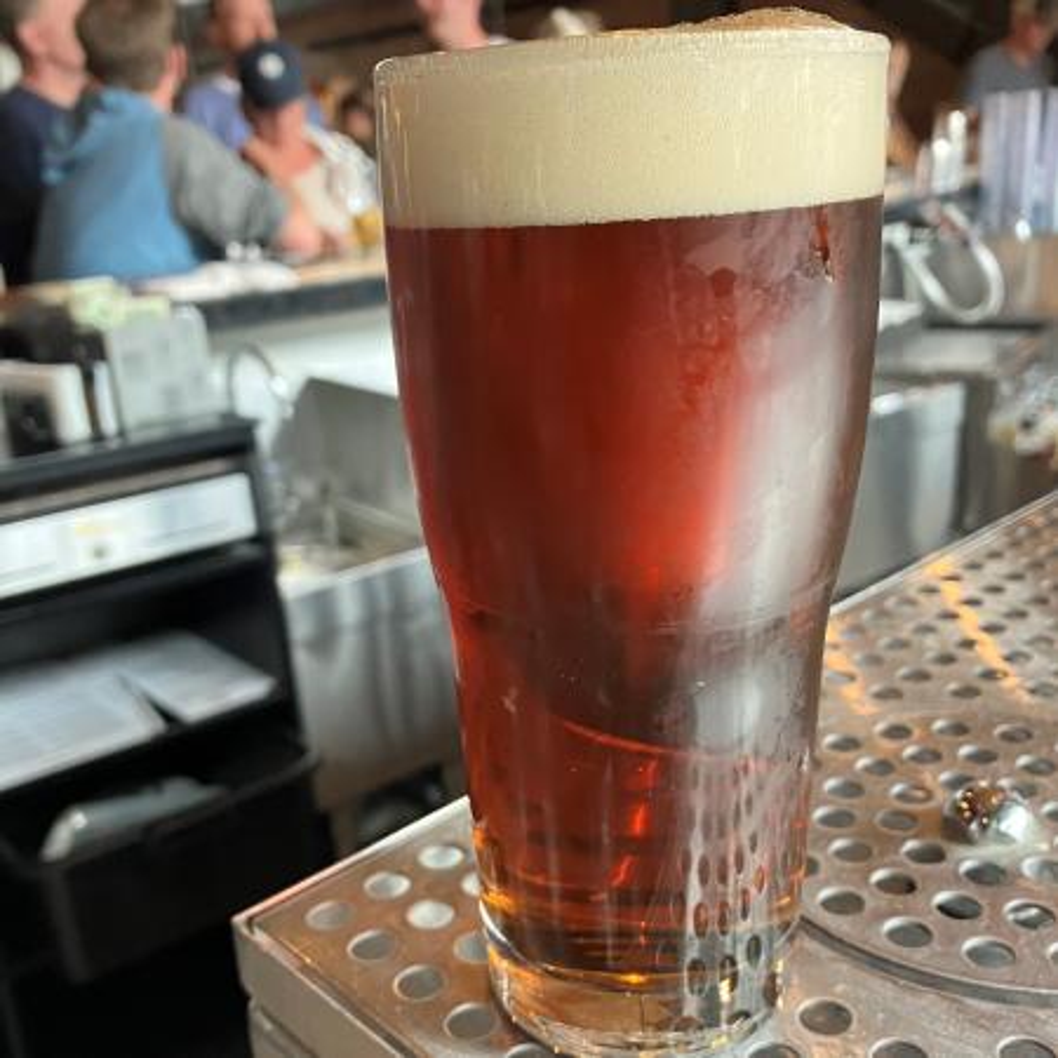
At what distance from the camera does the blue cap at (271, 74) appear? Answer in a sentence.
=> The blue cap at (271, 74) has a depth from the camera of 479 cm.
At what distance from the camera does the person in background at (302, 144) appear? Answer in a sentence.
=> The person in background at (302, 144) has a depth from the camera of 491 cm.
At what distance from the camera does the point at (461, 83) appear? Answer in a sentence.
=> The point at (461, 83) has a depth from the camera of 204 cm.
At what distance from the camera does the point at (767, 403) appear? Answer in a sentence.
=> The point at (767, 403) has a depth from the camera of 206 cm.
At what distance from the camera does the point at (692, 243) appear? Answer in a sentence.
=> The point at (692, 243) has a depth from the camera of 204 cm.
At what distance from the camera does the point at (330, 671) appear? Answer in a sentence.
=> The point at (330, 671) has a depth from the camera of 420 cm.
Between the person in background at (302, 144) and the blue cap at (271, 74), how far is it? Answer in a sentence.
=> The blue cap at (271, 74) and the person in background at (302, 144) are 21 cm apart.
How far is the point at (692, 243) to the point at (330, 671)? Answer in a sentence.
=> The vector from the point at (692, 243) to the point at (330, 671) has a length of 233 cm.
